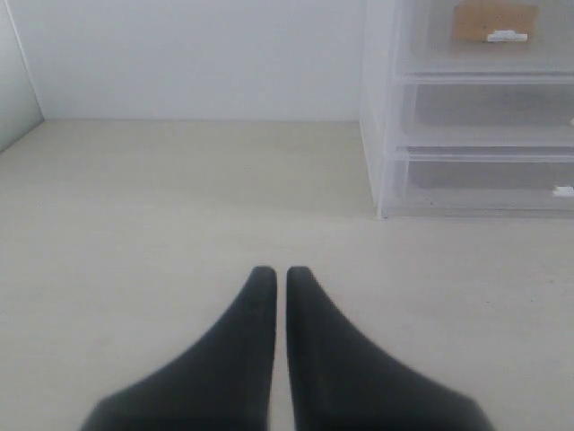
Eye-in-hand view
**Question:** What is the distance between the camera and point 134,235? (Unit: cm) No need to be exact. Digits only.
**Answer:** 35

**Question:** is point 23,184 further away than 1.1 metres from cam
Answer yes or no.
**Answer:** no

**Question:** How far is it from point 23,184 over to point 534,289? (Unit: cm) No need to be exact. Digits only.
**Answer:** 44

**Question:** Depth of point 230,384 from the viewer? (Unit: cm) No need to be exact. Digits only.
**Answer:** 6

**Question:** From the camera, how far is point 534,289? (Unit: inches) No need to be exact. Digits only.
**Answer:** 11

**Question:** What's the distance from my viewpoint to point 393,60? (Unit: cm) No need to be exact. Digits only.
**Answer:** 31

